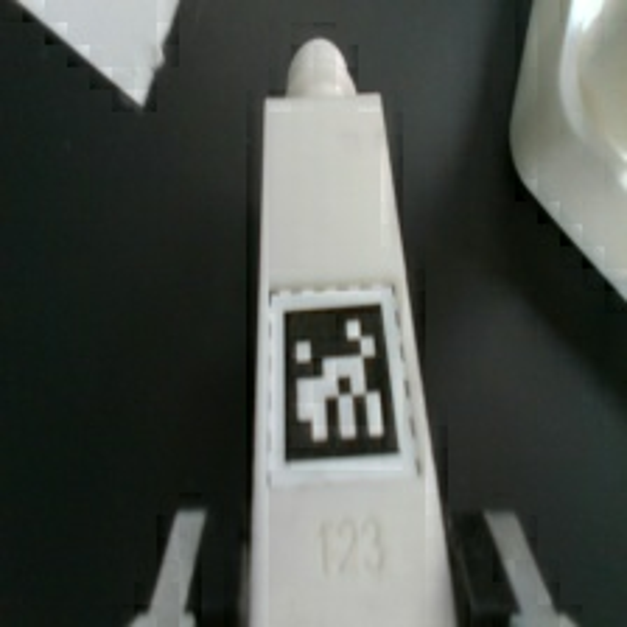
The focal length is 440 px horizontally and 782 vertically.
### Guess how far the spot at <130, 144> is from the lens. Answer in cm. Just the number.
15

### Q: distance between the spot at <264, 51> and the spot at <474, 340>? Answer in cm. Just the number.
10

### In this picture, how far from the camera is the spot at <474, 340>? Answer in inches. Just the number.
7

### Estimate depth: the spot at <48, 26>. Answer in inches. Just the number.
6

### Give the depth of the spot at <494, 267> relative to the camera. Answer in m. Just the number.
0.18

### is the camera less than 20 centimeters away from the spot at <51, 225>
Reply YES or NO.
YES

